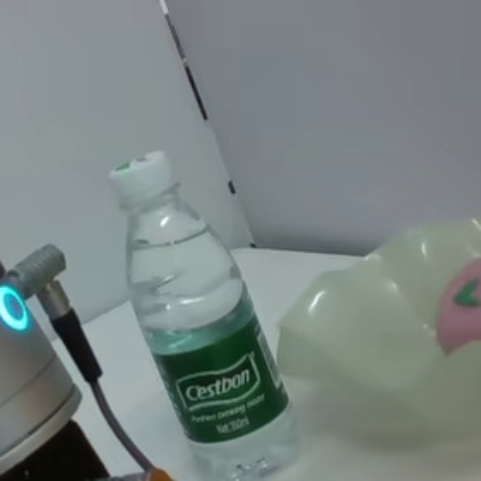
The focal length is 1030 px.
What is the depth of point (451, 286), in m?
0.57
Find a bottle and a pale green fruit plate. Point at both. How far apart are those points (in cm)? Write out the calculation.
Bottle: pixel (189, 293), depth ≈ 51.8 cm
Pale green fruit plate: pixel (360, 353), depth ≈ 59.7 cm
Offset in the image plane ≈ 11.1 cm
Depth offset = 59.7 - 51.8 = 7.9 cm
Distance = √(offset in the image plane² + depth offset²) = √(11.1² + 7.9²) = 13.6 cm
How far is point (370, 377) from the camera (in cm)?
57.8
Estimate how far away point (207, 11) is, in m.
0.89
